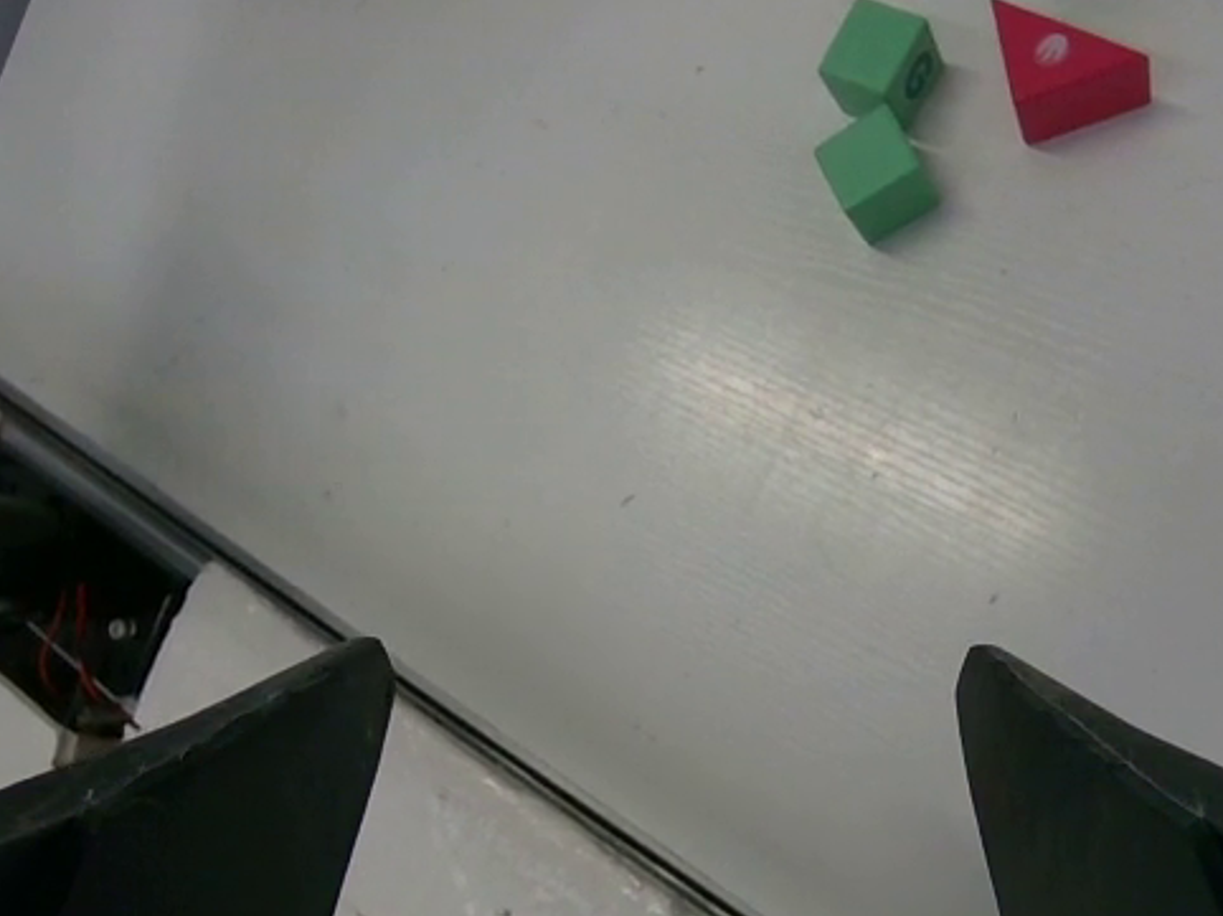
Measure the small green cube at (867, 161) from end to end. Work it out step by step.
True size ≈ 3.9 cm
Edge pixels: (847, 125), (904, 224)
Apparent size = √((904 − 847)² + (224 − 125)²) = 114 px
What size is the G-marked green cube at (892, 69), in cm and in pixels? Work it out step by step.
True size ≈ 3.9 cm
Edge pixels: (833, 39), (930, 88)
Apparent size = √((930 − 833)² + (88 − 39)²) = 109 px
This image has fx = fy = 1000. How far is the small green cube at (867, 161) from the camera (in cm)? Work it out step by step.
Distance = focal length × true size ÷ apparent size = 1000 × 3.9 ÷ 114 = 34.2 cm
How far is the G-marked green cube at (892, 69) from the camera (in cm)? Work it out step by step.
Distance = focal length × true size ÷ apparent size = 1000 × 3.9 ÷ 109 = 35.8 cm
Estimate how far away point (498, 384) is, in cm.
42.9
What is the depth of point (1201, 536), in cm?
30.6
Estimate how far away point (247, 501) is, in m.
0.49
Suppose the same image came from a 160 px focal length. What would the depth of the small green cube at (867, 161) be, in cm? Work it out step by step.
Distance = focal length × true size ÷ apparent size = 160 × 3.9 ÷ 114 = 5.5 cm
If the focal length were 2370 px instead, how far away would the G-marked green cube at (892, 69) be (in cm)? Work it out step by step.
Distance = focal length × true size ÷ apparent size = 2370 × 3.9 ÷ 109 = 84.8 cm
